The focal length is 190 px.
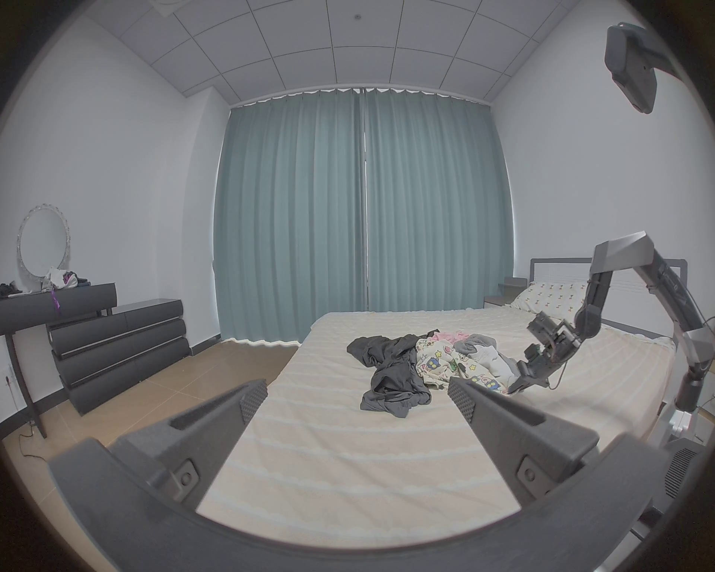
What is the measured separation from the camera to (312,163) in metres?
1.704

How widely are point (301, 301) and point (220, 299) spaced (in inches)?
37.70

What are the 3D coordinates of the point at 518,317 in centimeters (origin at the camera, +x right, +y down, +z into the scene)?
(115.6, 22.4, 111.6)

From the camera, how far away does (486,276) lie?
5.973 ft

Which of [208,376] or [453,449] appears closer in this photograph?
[453,449]

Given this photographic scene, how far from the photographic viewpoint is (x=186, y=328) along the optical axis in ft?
4.686

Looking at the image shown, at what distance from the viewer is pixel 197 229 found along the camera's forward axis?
1541 mm

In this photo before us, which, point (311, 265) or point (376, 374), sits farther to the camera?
point (311, 265)

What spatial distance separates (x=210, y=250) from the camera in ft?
5.732

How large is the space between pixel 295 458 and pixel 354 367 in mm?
400

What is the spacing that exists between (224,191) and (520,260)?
328.3cm

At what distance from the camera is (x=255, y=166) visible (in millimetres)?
1715

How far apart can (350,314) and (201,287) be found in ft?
5.072

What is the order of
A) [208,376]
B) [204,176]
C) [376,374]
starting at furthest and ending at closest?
1. [204,176]
2. [208,376]
3. [376,374]

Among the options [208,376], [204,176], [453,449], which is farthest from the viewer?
[204,176]

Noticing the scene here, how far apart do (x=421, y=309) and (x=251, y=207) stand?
199.8 centimetres

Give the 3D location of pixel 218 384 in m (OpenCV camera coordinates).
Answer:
(-1.007, 0.727, 1.134)

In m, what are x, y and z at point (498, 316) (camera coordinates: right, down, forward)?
(1.041, 0.224, 1.206)

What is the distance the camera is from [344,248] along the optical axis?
5.810 ft

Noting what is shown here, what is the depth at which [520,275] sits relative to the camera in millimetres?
1654

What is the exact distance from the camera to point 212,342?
1.768m

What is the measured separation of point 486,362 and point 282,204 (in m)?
1.980

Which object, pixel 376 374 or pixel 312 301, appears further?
pixel 312 301
